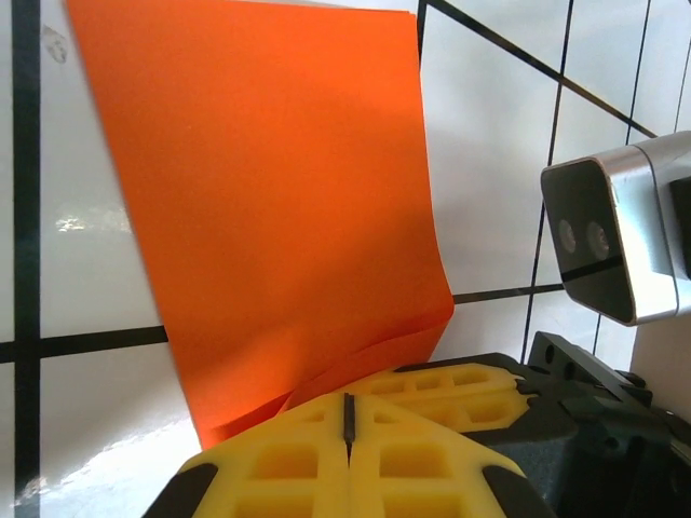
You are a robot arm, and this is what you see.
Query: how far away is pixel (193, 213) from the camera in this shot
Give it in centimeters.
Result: Roughly 9.6 centimeters.
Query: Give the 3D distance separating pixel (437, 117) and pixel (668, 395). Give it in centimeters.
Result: Roughly 10.6 centimeters.
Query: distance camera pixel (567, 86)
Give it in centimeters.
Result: Roughly 20.2 centimeters.
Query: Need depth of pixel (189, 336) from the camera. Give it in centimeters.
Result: Roughly 9.9 centimeters.
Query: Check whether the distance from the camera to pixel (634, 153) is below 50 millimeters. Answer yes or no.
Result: No.
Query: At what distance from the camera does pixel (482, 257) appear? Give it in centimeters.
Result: Roughly 17.5 centimeters.
